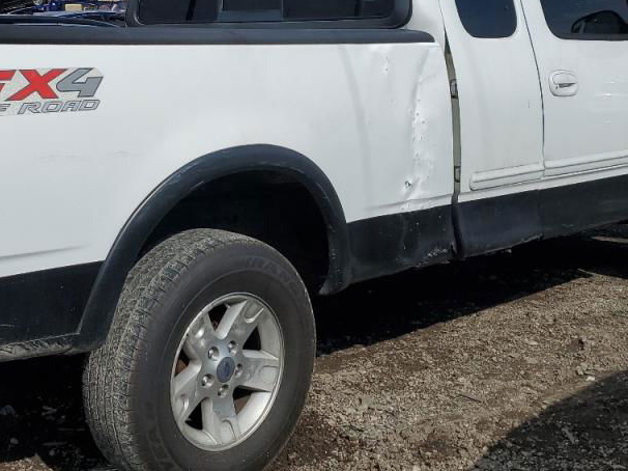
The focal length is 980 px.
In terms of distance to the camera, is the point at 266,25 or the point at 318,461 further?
the point at 266,25

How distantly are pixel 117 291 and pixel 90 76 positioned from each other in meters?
0.64

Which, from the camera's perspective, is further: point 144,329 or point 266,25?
point 266,25

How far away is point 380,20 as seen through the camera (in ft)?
12.9

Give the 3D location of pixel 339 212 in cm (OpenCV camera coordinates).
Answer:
(9, -8, 350)

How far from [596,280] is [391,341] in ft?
5.75

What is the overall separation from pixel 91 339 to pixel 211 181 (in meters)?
0.64

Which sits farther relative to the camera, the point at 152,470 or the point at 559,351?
the point at 559,351

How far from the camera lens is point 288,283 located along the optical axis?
3284mm

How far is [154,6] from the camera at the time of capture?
4.94m

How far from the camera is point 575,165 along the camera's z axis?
462cm

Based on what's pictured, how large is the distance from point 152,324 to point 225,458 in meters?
0.59

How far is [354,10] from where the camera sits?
4.05 meters

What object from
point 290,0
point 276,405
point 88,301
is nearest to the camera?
point 88,301

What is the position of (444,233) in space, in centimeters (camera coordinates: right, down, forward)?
(51, -1, 397)

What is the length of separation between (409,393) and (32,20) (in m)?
3.05

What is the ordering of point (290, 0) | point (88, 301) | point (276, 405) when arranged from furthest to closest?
point (290, 0) > point (276, 405) > point (88, 301)

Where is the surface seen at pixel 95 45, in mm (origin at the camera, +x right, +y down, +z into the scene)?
(-613, -535, 2675)

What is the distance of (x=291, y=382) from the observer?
11.1 ft

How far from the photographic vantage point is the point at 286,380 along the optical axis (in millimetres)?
3370

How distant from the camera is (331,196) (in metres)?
3.45

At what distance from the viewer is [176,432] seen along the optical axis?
3.00 metres

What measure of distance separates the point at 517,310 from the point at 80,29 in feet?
11.3
